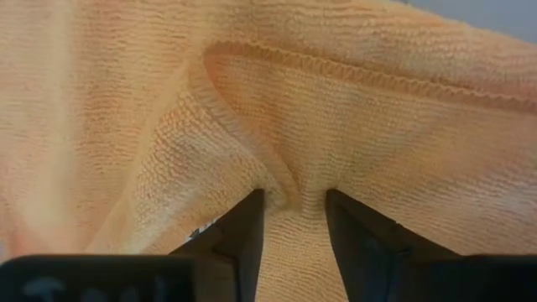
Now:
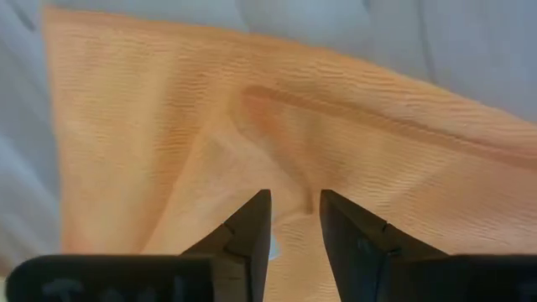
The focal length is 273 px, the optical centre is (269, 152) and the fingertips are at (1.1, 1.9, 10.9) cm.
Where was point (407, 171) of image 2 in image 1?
[383, 131]
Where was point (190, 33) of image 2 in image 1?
out of view
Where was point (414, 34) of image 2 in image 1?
out of view
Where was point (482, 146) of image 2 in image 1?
[474, 91]
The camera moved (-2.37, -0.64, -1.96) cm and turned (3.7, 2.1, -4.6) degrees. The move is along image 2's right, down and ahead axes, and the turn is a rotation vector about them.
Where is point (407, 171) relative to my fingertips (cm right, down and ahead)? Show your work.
Same point in image 1: (383, 131)
Lens distortion: small
With the camera's turn undone = (383, 131) rotated by (-3.7, -2.1, 4.6) degrees = (372, 157)
Disparity in x = 372 - 407 = -35 px
Pixels from centre = 372 - 269 = 103 px
Depth = (focal length * move right - pixels from centre * move ahead) / disparity = (273 * (-2.37) - 103 * (-1.96)) / (-35) = (-647.01 - (-201.88)) / (-35) = -445.13 / (-35) = 12.7 cm
Right of the camera = (x - centre x) * depth / focal length = (407 - 269) * 12.7 / 273 = 6.4 cm
Down from the camera = (y - centre y) * depth / focal length = (171 - 152) * 12.7 / 273 = 0.9 cm
From the fingertips = (right, down, depth) - fingertips = (6.4, 0.9, 12.7) - (1.1, 1.9, 10.9) = (5.3, -1.0, 1.8) cm
Is that point where the fingertips would close? no
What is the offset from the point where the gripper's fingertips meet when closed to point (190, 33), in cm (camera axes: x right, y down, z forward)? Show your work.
Same point in image 1: out of view, so can't triangulate
Depth by eye ~ 11.3 cm
Right of the camera = (x - centre x) * depth / focal length = (190 - 269) * 11.3 / 273 = -3.3 cm
Down from the camera = (y - centre y) * depth / focal length = (33 - 152) * 11.3 / 273 = -4.9 cm
From the fingertips = (right, down, depth) - fingertips = (-3.3, -4.9, 11.3) - (1.1, 1.9, 10.9) = (-4.4, -6.8, 0.4) cm
Is that point where the fingertips would close? no
